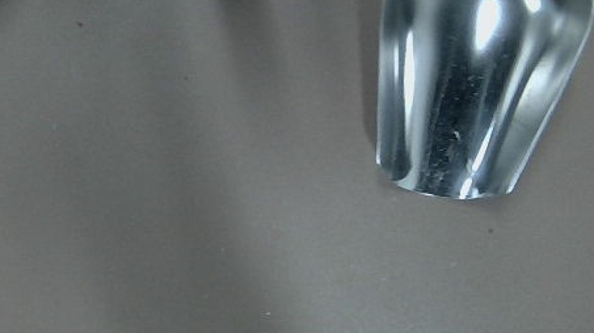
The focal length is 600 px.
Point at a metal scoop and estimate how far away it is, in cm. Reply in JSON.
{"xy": [480, 62], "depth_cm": 30.3}
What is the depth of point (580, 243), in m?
0.334
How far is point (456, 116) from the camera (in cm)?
31.2
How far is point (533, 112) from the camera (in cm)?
31.4
